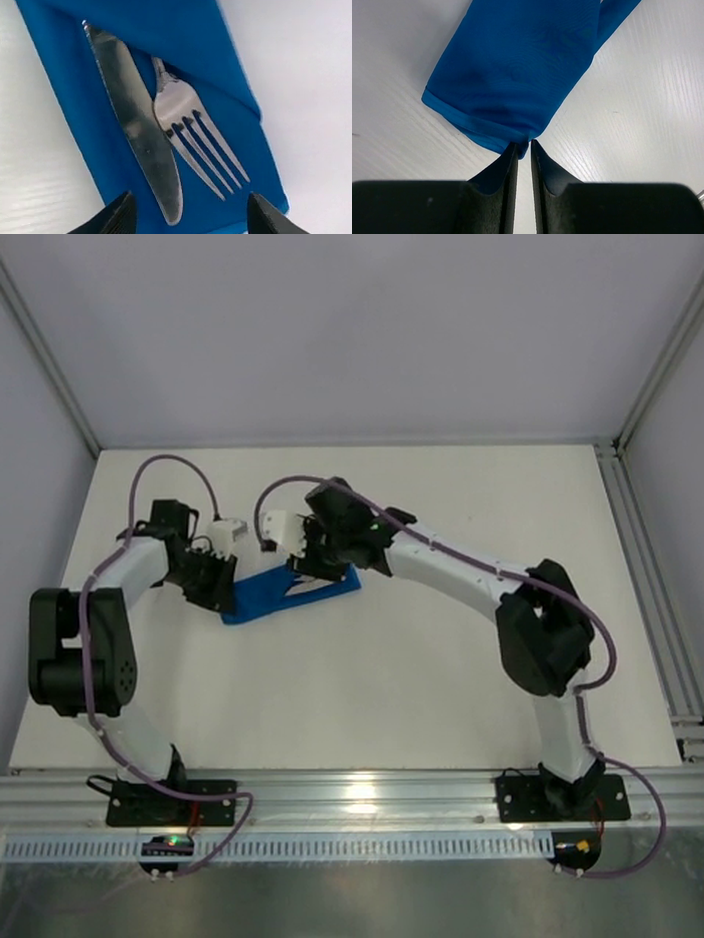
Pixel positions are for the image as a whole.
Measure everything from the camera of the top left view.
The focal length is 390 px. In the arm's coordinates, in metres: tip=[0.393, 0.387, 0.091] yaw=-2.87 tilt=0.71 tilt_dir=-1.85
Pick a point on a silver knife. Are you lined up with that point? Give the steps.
Silver knife: at (137, 130)
Spot straight below the gripper: (137, 152)
Error right in the picture ≈ 0.001 m
Error up in the picture ≈ 0.013 m
Picture right, in the arm's axes = (cos(yaw), sin(yaw)) = (cos(-2.87), sin(-2.87)) = (-0.963, -0.268)
Picture up, in the arm's axes = (-sin(yaw), cos(yaw)) = (0.268, -0.963)
Move = error right × picture right + error up × picture up = 0.001 × (-0.963, -0.268) + 0.013 × (0.268, -0.963) = (0.003, -0.013) m
Target = tip + move = (0.393, 0.387) + (0.003, -0.013) = (0.396, 0.374) m
Distance to move = √(0.003² + (-0.013)²) = 0.013 m
Lined up (within 0.02 m)? 0.013 < 0.02, so yes
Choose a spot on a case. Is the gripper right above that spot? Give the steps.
Case: at (125, 4)
Spot straight below the gripper: (137, 152)
Error right in the picture ≈ -0.004 m
Error up in the picture ≈ 0.076 m
Picture right, in the arm's axes = (cos(yaw), sin(yaw)) = (cos(-2.87), sin(-2.87)) = (-0.963, -0.268)
Picture up, in the arm's axes = (-sin(yaw), cos(yaw)) = (0.268, -0.963)
Move = error right × picture right + error up × picture up = -0.004 × (-0.963, -0.268) + 0.076 × (0.268, -0.963) = (0.024, -0.072) m
Target = tip + move = (0.393, 0.387) + (0.024, -0.072) = (0.417, 0.315) m
Distance to move = √(0.024² + (-0.072)²) = 0.076 m
Lined up (within 0.02 m)? 0.076 ≥ 0.02, so no
